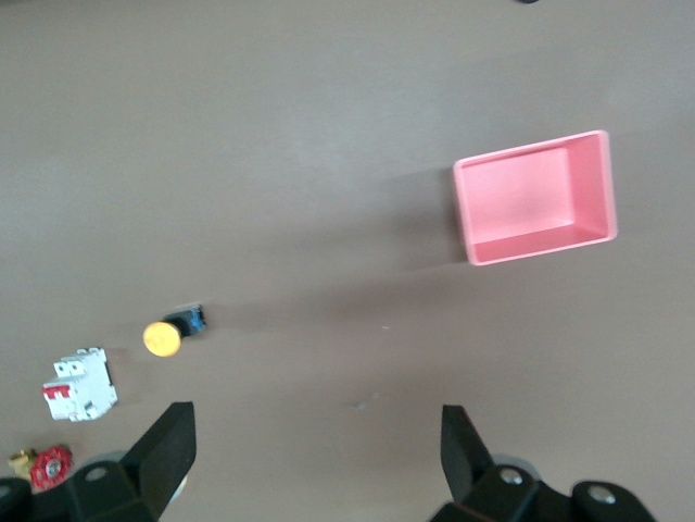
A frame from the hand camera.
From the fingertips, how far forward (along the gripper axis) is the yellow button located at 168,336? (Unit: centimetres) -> 28.6 centimetres
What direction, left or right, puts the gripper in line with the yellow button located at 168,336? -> left
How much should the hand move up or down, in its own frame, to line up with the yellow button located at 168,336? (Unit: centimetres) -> down by 5.3 centimetres
